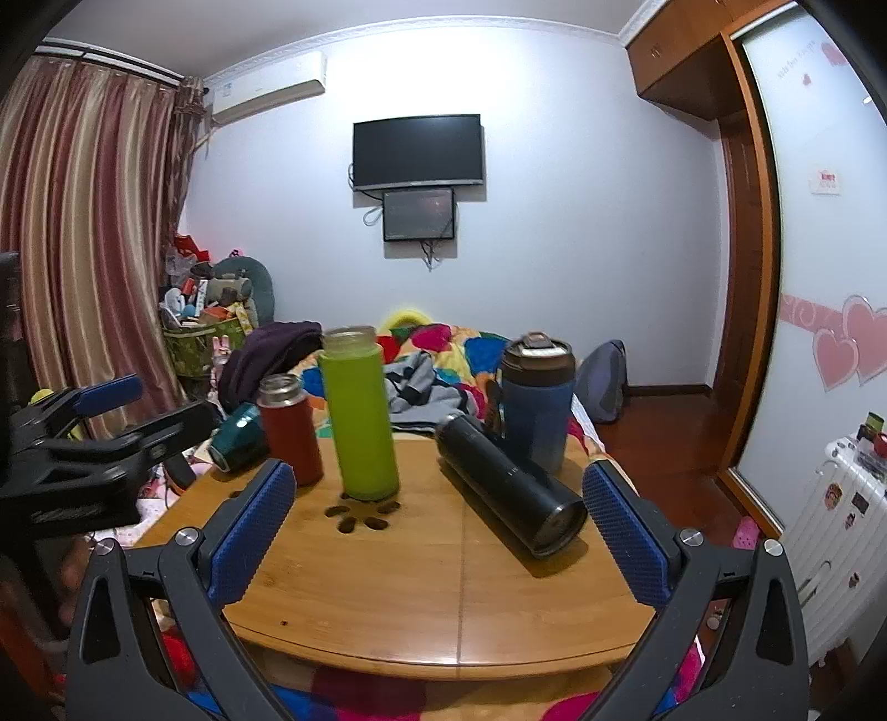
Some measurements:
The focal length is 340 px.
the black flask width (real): 0.060 m.
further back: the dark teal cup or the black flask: The dark teal cup.
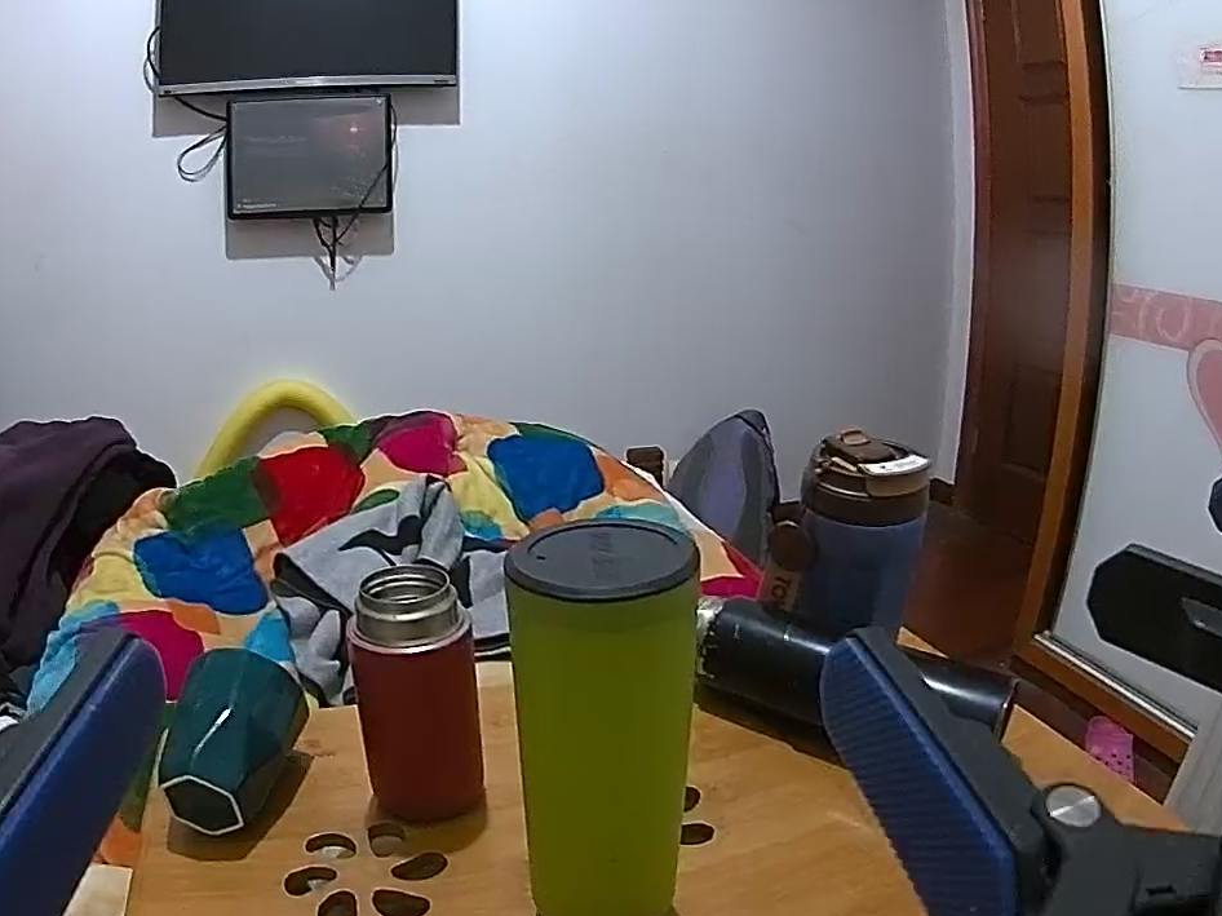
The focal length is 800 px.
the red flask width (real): 0.059 m.
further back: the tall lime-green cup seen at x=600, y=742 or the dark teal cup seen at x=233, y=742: The dark teal cup.
